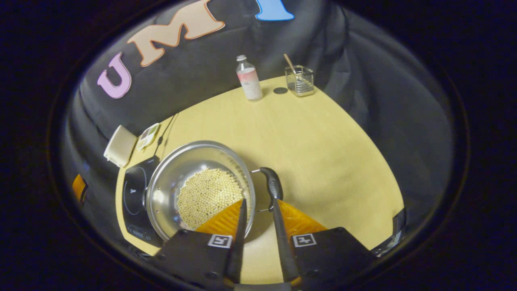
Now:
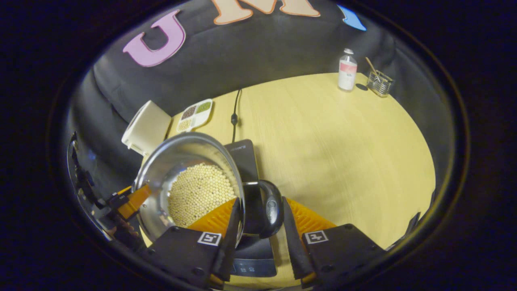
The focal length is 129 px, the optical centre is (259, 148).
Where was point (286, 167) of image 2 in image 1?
hidden
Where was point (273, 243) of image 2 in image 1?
hidden
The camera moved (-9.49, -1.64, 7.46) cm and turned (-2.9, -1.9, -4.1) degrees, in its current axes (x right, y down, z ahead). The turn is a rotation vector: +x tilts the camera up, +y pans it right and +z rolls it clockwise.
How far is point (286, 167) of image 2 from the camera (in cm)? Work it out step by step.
Match in image 1: hidden, so can't triangulate
Depth by eye ≈ 21.9 cm
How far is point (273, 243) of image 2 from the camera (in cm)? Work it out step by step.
Match in image 1: hidden, so can't triangulate
Depth by eye ≈ 13.6 cm
